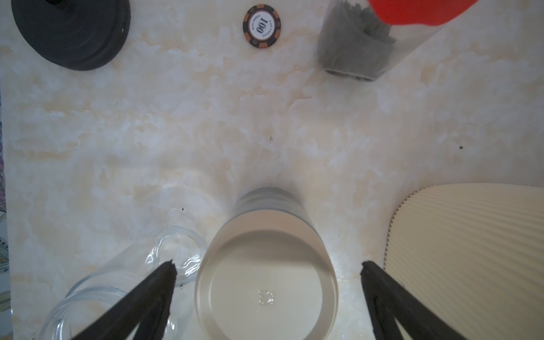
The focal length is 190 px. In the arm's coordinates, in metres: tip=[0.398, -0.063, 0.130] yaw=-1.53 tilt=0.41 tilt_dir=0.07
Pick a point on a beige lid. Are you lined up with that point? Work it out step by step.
Beige lid: at (266, 291)
Spot straight below the gripper: (269, 265)
Gap right in the picture: about -0.003 m
Gap up in the picture: about -0.014 m
Picture right, in the arm's axes = (cos(yaw), sin(yaw)) = (cos(-1.53), sin(-1.53)) = (0.041, -0.999)
Picture up, in the arm's axes = (-sin(yaw), cos(yaw)) = (0.999, 0.041)
Move = gap right * picture right + gap up * picture up = -0.003 * (0.041, -0.999) + (-0.014) * (0.999, 0.041) = (-0.014, 0.002) m
Goal = tip + move = (0.398, -0.063) + (-0.014, 0.002) = (0.384, -0.061) m
Length of the move = sqrt((-0.014)^2 + 0.002^2) = 0.014 m
Lined up (within 0.02 m)? 0.014 < 0.02, so yes
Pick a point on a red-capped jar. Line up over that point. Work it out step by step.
Red-capped jar: at (356, 44)
Spot straight below the gripper: (269, 265)
Gap right in the picture: about 0.058 m
Gap up in the picture: about 0.125 m
Picture right, in the arm's axes = (cos(yaw), sin(yaw)) = (cos(-1.53), sin(-1.53)) = (0.041, -0.999)
Picture up, in the arm's axes = (-sin(yaw), cos(yaw)) = (0.999, 0.041)
Move = gap right * picture right + gap up * picture up = 0.058 * (0.041, -0.999) + 0.125 * (0.999, 0.041) = (0.127, -0.053) m
Goal = tip + move = (0.398, -0.063) + (0.127, -0.053) = (0.525, -0.116) m
Length of the move = sqrt(0.127^2 + (-0.053)^2) = 0.138 m
Lined up before the move (within 0.02 m)? 0.138 >= 0.02, so no
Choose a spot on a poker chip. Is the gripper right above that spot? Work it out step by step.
Poker chip: at (261, 25)
Spot straight below the gripper: (269, 265)
Gap right in the picture: about -0.010 m
Gap up in the picture: about 0.182 m
Picture right, in the arm's axes = (cos(yaw), sin(yaw)) = (cos(-1.53), sin(-1.53)) = (0.041, -0.999)
Picture up, in the arm's axes = (-sin(yaw), cos(yaw)) = (0.999, 0.041)
Move = gap right * picture right + gap up * picture up = -0.010 * (0.041, -0.999) + 0.182 * (0.999, 0.041) = (0.181, 0.017) m
Goal = tip + move = (0.398, -0.063) + (0.181, 0.017) = (0.579, -0.046) m
Length of the move = sqrt(0.181^2 + 0.017^2) = 0.182 m
Lined up (within 0.02 m)? 0.182 >= 0.02, so no
